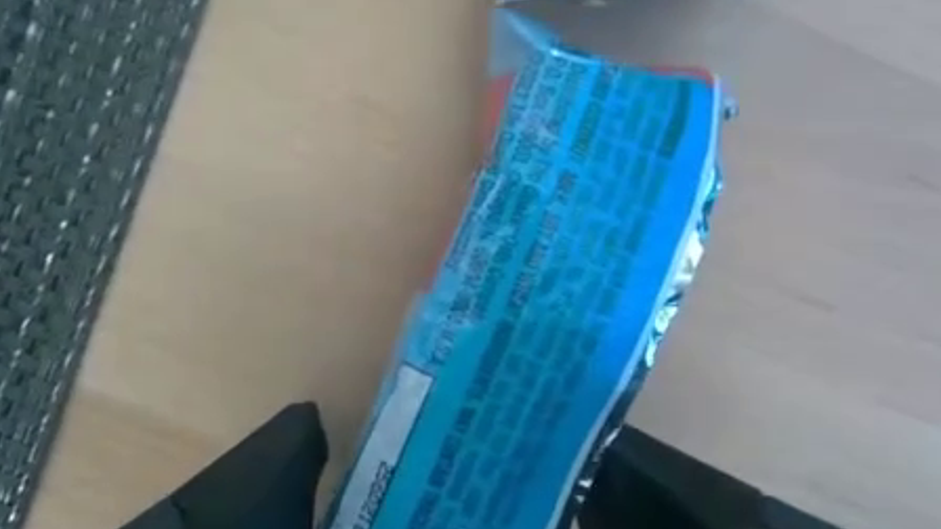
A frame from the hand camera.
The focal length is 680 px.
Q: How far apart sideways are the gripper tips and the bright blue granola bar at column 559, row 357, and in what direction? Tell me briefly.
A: Should be 12 mm to the right.
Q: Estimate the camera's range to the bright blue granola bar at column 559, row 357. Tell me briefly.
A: About 82 mm from the camera.
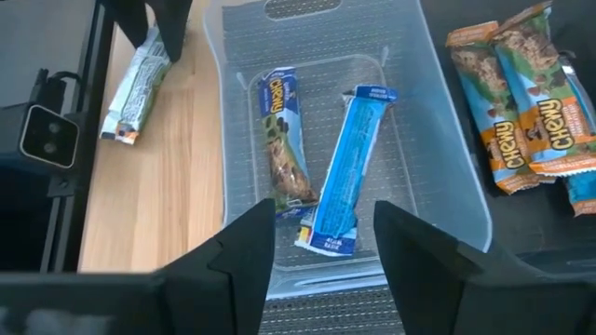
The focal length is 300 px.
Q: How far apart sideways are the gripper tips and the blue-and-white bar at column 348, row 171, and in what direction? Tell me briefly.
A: Should be 23 mm to the right.
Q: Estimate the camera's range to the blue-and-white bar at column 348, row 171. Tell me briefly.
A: About 205 mm from the camera.
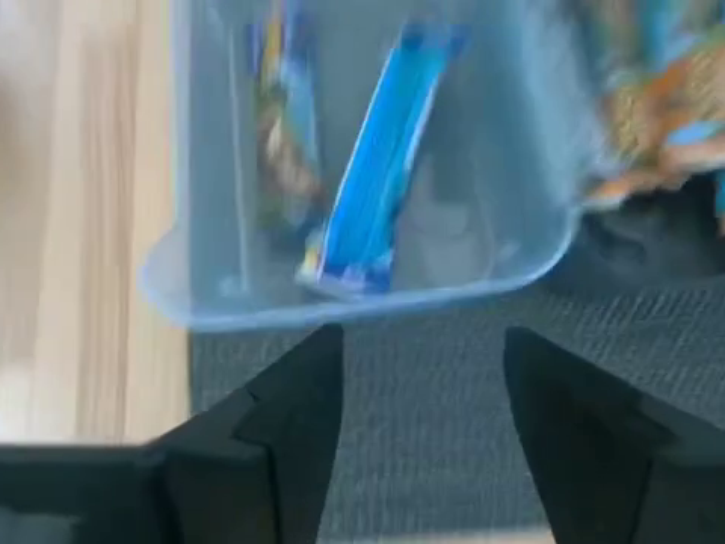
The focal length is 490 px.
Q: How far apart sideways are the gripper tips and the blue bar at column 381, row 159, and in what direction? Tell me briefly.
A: Should be 10 mm to the left.
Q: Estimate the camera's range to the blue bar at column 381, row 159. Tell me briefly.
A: About 209 mm from the camera.
